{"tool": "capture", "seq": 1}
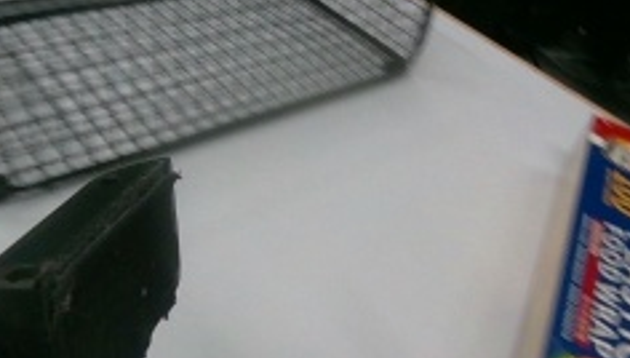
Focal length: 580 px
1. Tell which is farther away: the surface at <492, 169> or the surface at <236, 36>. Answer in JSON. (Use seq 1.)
{"value": "surface at <236, 36>"}
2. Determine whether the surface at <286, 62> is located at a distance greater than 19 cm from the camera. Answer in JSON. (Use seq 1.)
{"value": true}
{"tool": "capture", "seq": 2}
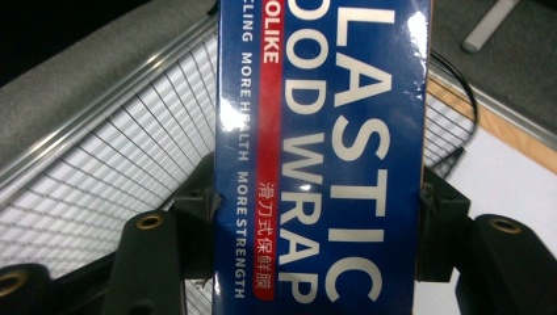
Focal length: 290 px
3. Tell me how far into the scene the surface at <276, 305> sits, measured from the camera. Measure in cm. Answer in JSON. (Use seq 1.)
{"value_cm": 28.1}
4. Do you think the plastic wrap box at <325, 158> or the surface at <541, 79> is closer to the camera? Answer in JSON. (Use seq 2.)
{"value": "plastic wrap box at <325, 158>"}
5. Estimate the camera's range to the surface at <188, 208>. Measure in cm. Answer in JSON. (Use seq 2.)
{"value_cm": 6.2}
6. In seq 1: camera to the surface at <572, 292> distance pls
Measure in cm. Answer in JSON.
{"value_cm": 24.3}
